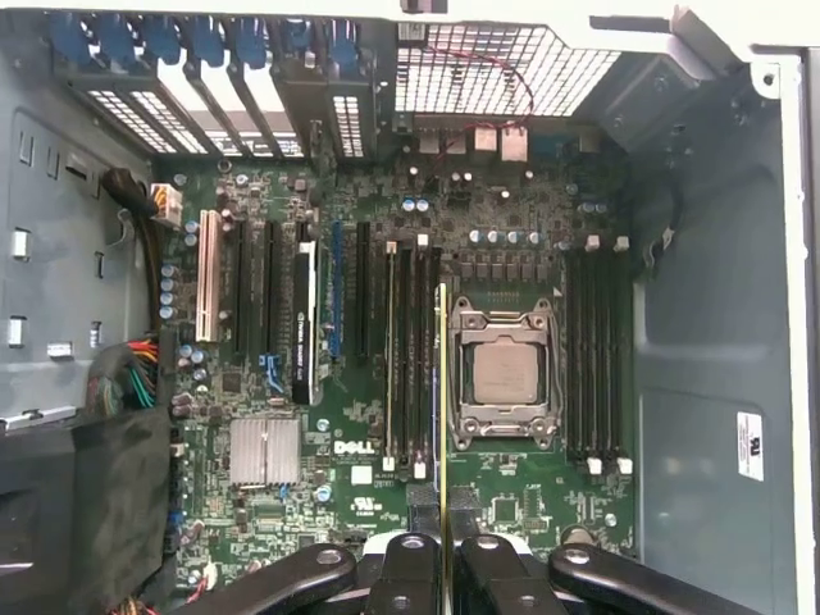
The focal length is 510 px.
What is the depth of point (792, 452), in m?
0.211
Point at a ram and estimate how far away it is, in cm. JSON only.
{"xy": [423, 365], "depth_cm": 34.1}
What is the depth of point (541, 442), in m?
0.345
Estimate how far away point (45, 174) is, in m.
0.235
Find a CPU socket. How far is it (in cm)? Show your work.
Position in the image: (502, 374)
Edges: (504, 313), (504, 437)
Size in the image = 437 - 313 = 124 px
Physical size ≈ 8.3 cm
Depth = focal length · physical size / size in the image = 510 · 8.3 / 124 = 34.1 cm
